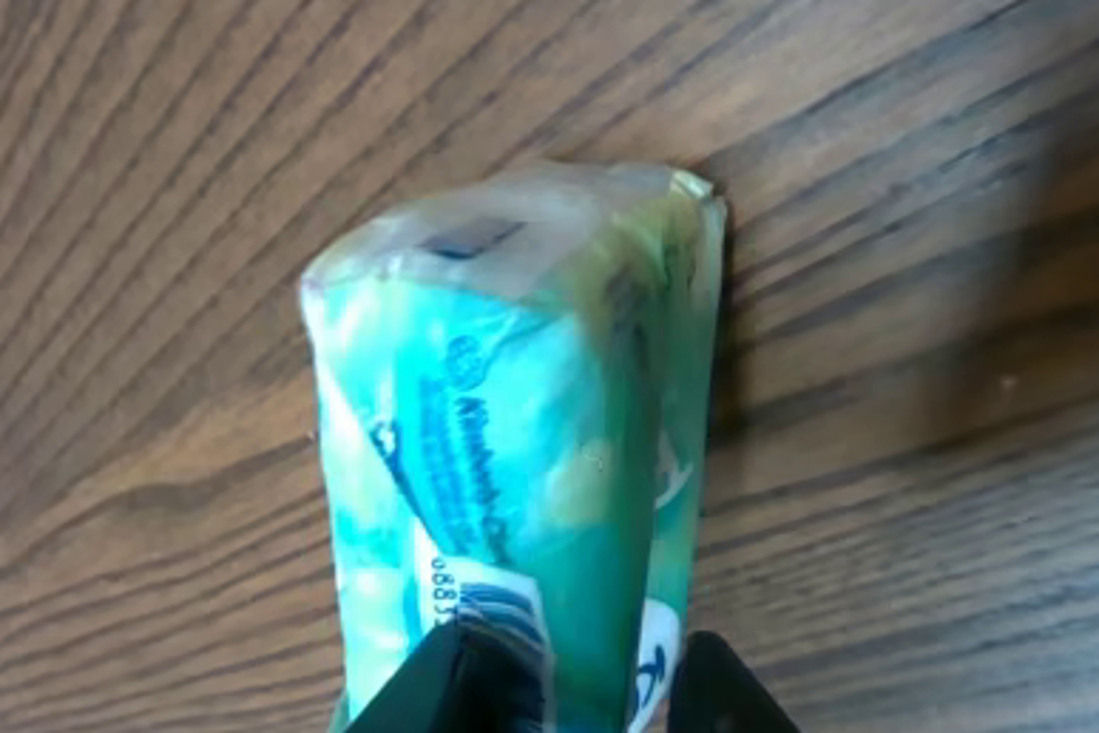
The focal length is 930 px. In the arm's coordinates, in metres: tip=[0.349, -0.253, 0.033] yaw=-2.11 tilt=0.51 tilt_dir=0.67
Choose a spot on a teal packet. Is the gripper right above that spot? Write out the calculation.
Teal packet: pixel (512, 305)
Going straight down, the gripper lands at: (567, 674)
Gap right in the picture ≈ 0.002 m
Gap up in the picture ≈ 0.042 m
Picture right, in the arm's axes = (cos(yaw), sin(yaw)) = (cos(-2.11), sin(-2.11)) = (-0.513, -0.858)
Picture up, in the arm's axes = (-sin(yaw), cos(yaw)) = (0.858, -0.513)
Move = gap right × picture right + gap up × picture up = 0.002 × (-0.513, -0.858) + 0.042 × (0.858, -0.513) = (0.035, -0.023) m
Target = tip + move = (0.349, -0.253) + (0.035, -0.023) = (0.384, -0.276) m
Distance to move = √(0.035² + (-0.023)²) = 0.042 m
Lined up (within 0.02 m)? 0.042 ≥ 0.02, so no
